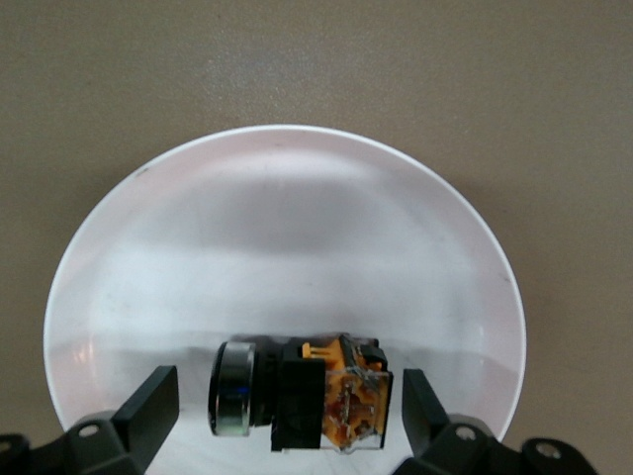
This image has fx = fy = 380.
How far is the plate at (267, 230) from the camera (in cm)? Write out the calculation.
Actual span ~ 17.4 cm
Opposite edges: (48, 299), (519, 299)
Apparent span = 519 - 48 = 471 px
Distance from the camera = focal length * actual span / apparent span = 380 * 17.4 / 471 = 14.0 cm
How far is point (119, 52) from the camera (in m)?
0.140
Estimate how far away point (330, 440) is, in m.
0.139
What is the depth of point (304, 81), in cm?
14.3
